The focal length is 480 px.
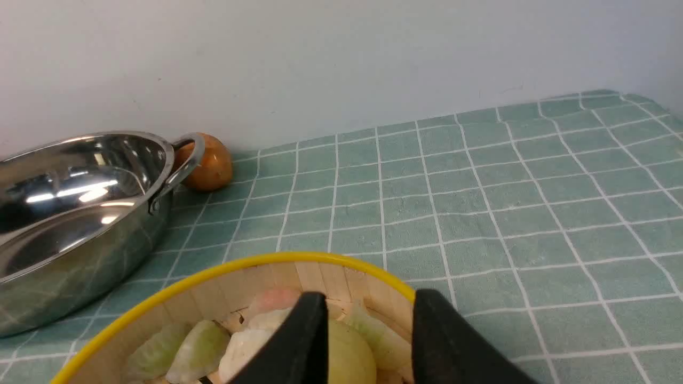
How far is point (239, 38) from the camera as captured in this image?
52.7cm

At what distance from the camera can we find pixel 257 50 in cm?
53.5

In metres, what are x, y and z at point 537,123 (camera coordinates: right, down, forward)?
(0.198, -0.082, 0.517)

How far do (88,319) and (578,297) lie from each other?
36.5 centimetres

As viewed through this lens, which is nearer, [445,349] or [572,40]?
[445,349]

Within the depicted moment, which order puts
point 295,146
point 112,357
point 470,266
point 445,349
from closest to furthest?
point 445,349 → point 112,357 → point 470,266 → point 295,146

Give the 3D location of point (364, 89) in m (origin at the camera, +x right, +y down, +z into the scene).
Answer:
(0.014, -0.129, 0.557)

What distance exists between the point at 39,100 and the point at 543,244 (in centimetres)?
57.8

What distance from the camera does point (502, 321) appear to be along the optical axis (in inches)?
12.16

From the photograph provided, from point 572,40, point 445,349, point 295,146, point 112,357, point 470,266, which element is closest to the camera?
point 445,349

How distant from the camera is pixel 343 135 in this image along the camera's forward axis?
0.588 metres

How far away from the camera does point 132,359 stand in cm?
29.0

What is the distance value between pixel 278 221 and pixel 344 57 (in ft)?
0.664

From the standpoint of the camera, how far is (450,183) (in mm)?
462

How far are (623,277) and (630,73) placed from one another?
319 millimetres

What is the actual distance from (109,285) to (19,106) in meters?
0.324

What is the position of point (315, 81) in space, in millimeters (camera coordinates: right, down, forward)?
(-41, -136, 553)

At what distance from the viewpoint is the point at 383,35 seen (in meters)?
0.521

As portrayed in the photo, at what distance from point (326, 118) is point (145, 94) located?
0.213 meters

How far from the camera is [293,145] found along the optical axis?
23.41 inches

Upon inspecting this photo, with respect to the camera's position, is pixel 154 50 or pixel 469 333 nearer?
pixel 469 333

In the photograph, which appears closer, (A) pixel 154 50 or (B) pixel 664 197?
(B) pixel 664 197

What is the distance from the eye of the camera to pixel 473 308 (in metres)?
0.324
